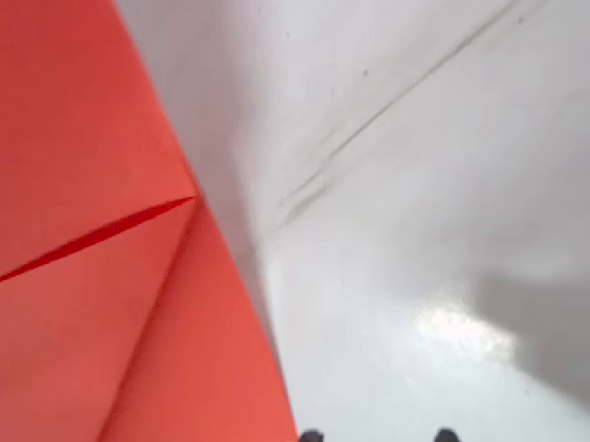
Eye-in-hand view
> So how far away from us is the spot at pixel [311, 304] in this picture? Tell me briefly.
14.8cm.
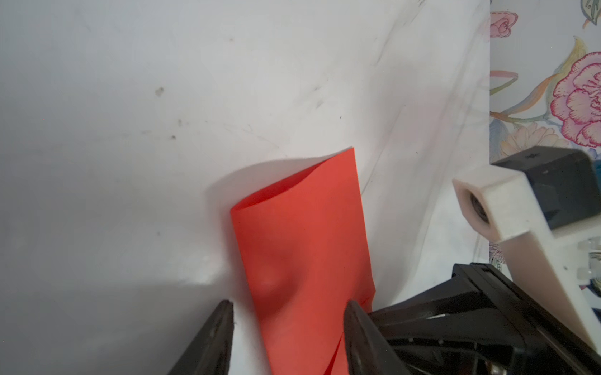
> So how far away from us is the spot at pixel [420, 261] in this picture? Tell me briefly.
25.8cm.
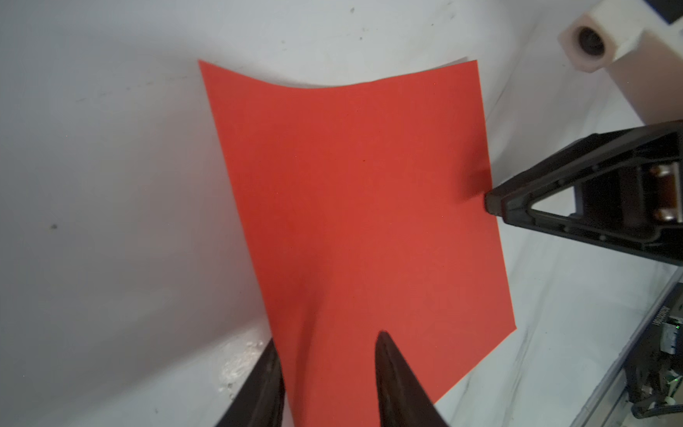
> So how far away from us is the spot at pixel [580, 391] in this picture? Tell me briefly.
27.9cm.
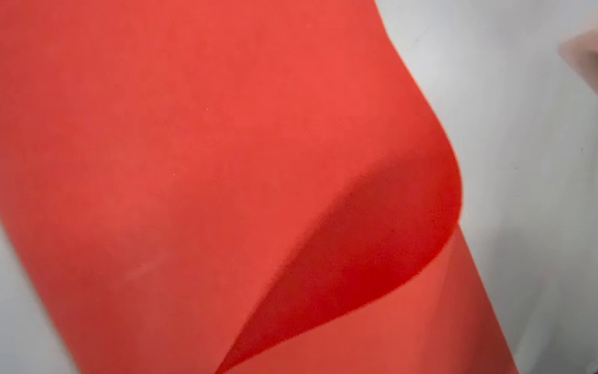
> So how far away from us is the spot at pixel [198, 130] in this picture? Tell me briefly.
9.3cm.
